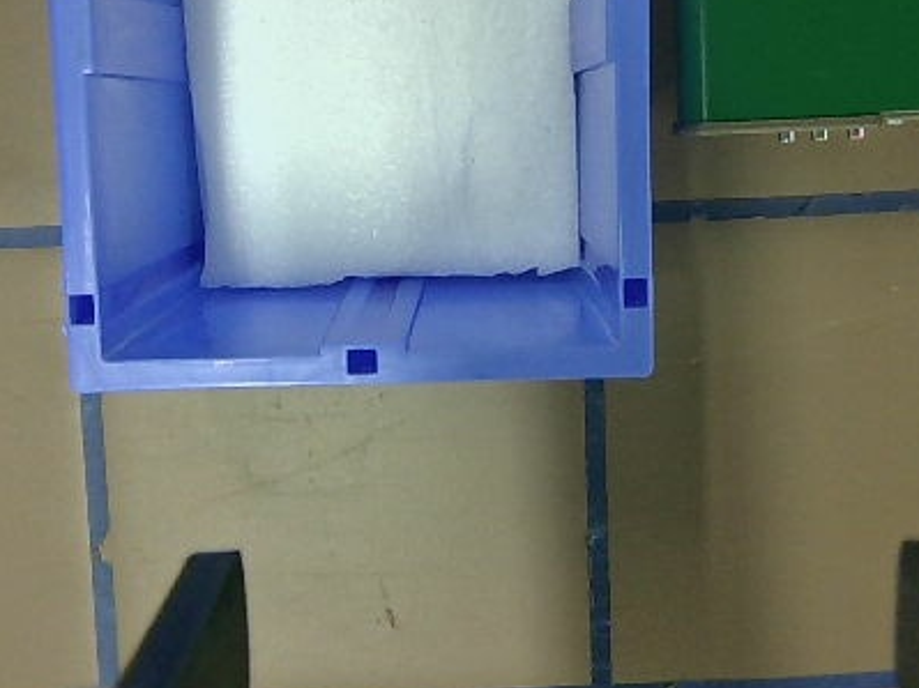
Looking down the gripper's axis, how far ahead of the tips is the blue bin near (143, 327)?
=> 10 in more.
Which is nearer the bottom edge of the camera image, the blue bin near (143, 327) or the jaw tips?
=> The jaw tips are nearer the bottom of the camera image than the blue bin near (143, 327).
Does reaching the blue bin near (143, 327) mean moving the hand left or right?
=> Hmm, left.
